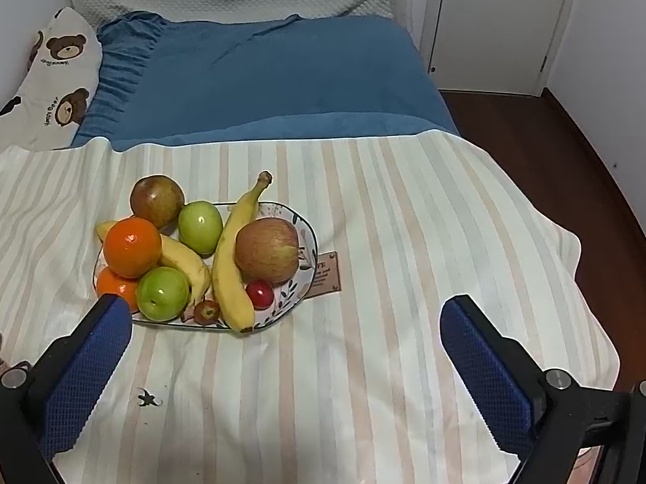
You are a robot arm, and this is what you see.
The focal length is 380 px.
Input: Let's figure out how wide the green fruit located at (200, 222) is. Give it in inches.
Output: 2.0 in
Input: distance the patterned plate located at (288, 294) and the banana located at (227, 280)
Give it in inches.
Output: 2.5 in
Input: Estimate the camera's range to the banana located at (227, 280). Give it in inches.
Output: 14.2 in
